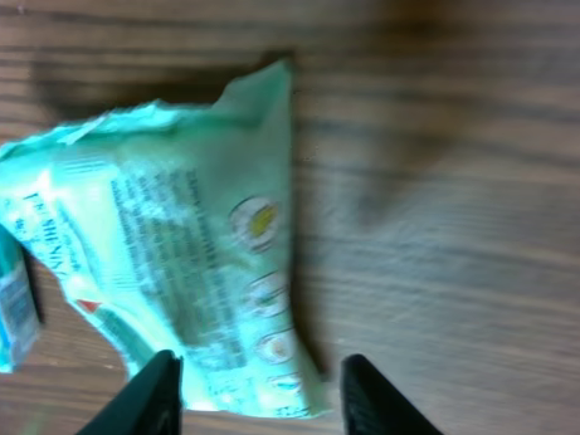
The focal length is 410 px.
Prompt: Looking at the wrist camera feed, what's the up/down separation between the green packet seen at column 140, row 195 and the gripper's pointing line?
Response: up 4.3 centimeters

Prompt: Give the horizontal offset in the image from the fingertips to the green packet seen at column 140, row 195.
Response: left 2.6 centimeters

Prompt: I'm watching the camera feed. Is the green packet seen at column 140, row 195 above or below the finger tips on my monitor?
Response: above

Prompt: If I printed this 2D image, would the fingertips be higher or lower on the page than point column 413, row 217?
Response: lower

